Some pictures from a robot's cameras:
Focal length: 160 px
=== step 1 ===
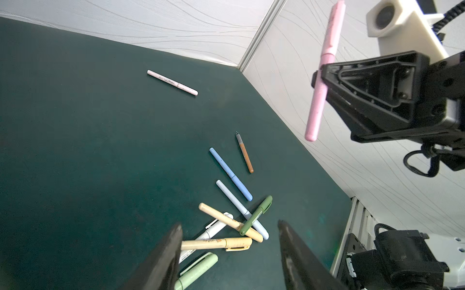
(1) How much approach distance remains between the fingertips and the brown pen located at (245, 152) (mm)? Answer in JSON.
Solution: {"result_mm": 306}
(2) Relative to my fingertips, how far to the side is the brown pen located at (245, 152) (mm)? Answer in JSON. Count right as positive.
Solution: {"right_mm": 46}
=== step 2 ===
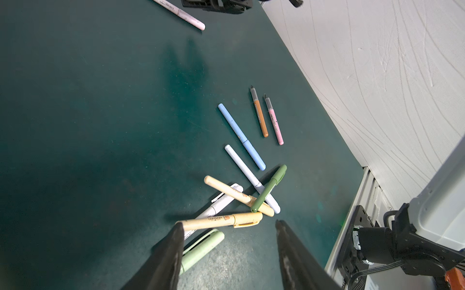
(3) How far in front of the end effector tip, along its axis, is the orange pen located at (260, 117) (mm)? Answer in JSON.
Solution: {"result_mm": 269}
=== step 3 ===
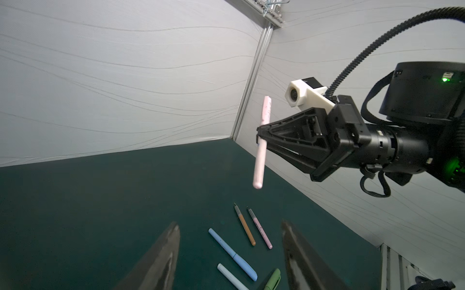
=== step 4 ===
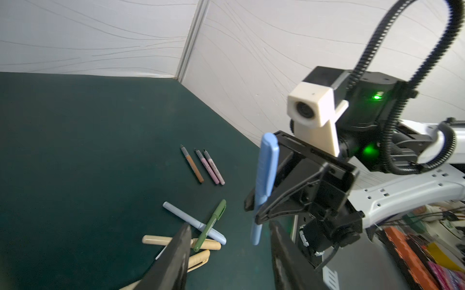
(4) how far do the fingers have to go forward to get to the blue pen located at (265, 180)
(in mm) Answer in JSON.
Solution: {"result_mm": 47}
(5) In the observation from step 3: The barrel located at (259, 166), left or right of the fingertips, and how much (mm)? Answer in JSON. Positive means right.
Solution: {"right_mm": 37}
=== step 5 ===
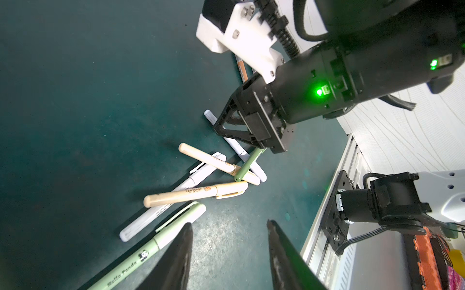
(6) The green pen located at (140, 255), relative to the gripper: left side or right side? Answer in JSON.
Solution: {"result": "left"}
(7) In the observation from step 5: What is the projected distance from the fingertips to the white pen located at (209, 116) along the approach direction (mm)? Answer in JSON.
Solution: {"result_mm": 166}
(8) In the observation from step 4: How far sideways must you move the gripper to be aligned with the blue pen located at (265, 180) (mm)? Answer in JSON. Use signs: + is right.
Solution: {"right_mm": 32}
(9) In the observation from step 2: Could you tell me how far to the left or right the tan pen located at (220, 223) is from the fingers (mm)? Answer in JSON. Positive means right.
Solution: {"right_mm": -8}
